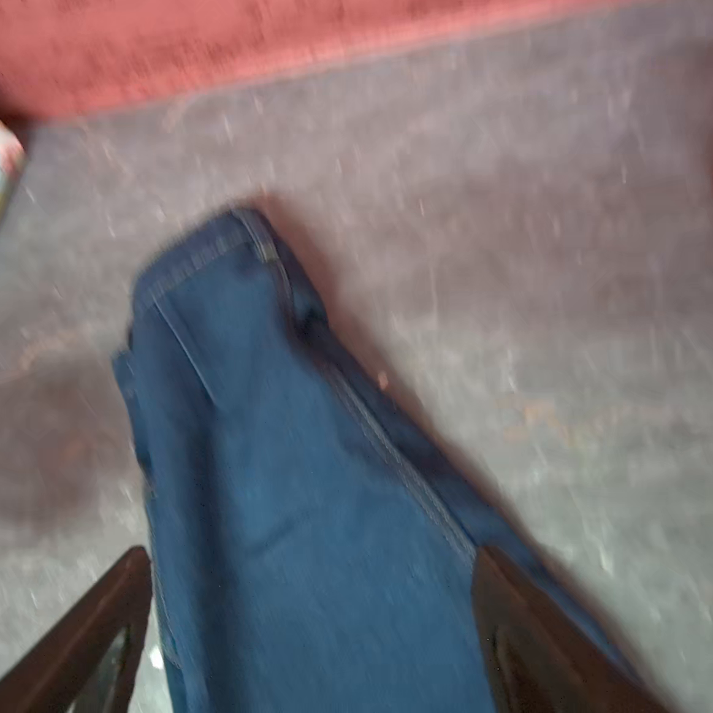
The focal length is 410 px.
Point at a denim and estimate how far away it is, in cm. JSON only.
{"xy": [319, 525], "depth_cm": 25.7}
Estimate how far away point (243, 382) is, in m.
0.27
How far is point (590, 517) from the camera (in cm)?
23.7
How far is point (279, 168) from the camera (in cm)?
37.7
